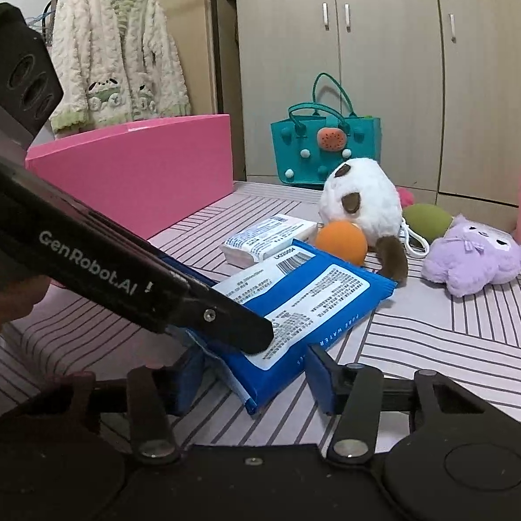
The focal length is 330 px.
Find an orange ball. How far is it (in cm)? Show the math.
Location: (342, 239)
Endpoints: (321, 229), (367, 250)
Apparent span = √((367 − 321)² + (250 − 229)²) = 51 px
Physical span ≈ 3.7 cm
Depth = focal length × physical span / apparent span = 330 × 3.7 / 51 = 23.9 cm
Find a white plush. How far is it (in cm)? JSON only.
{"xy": [379, 215], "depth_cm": 24.8}
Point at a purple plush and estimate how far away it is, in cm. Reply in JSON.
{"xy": [474, 255], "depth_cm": 19.7}
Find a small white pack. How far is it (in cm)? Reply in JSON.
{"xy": [256, 243], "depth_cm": 24.3}
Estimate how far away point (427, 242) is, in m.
0.264
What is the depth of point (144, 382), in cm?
8.9
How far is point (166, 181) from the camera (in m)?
0.325
